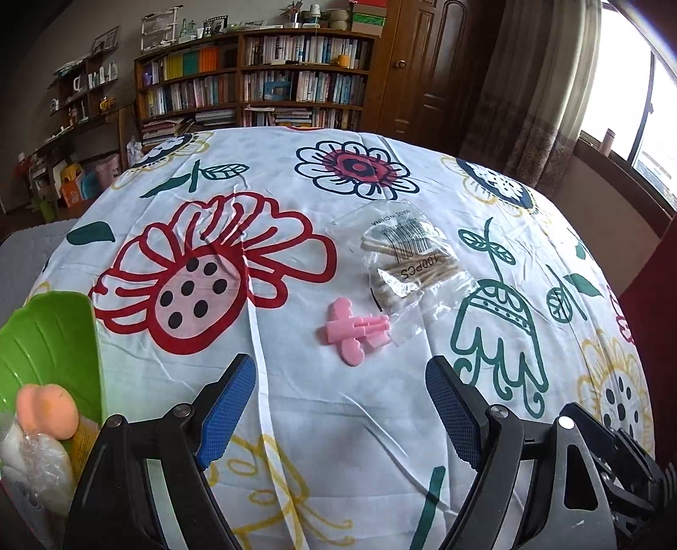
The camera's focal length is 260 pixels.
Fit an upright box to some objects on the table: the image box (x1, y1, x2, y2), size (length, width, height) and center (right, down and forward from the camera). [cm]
1. clear plastic bag: [327, 200, 478, 344], [9.2, 8.7, 3.2], [5.4, -1.6, 18.4] cm

